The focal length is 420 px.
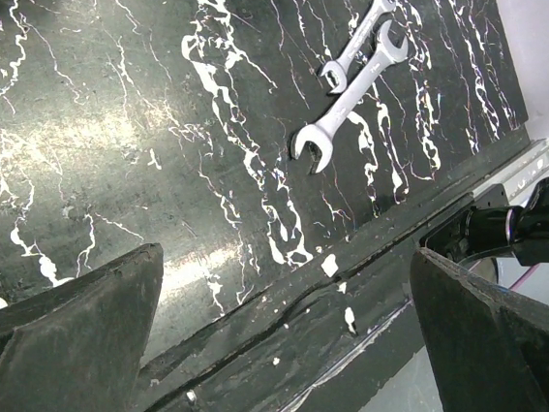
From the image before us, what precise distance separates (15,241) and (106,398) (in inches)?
7.69

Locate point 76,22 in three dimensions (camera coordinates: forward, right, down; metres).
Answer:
(0.292, -0.136, -0.126)

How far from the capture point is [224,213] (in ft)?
1.121

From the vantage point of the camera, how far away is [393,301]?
44.5 centimetres

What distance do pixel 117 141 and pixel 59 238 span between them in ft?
0.253

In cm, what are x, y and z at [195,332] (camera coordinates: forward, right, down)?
(32.1, -6.0, 9.6)

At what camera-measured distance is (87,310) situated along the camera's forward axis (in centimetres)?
9.7

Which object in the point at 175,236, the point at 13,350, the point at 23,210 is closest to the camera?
the point at 13,350

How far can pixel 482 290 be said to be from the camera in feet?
0.327

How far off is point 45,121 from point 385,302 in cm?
35.0

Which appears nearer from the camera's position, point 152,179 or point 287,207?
point 152,179

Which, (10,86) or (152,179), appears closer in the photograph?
(10,86)

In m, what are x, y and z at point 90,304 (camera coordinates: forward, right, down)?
(0.099, -0.043, 0.023)

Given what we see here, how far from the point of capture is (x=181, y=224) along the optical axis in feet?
1.054

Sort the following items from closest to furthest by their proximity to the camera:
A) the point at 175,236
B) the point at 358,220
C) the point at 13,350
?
the point at 13,350 < the point at 175,236 < the point at 358,220

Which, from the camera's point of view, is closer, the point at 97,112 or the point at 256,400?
the point at 97,112

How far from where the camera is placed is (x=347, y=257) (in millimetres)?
415

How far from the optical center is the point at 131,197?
30.2 cm

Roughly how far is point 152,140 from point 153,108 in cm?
2.5

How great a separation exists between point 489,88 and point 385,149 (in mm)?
257

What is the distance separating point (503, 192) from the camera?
1.911 ft

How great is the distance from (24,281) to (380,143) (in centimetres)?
34.8

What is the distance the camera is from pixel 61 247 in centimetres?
27.5
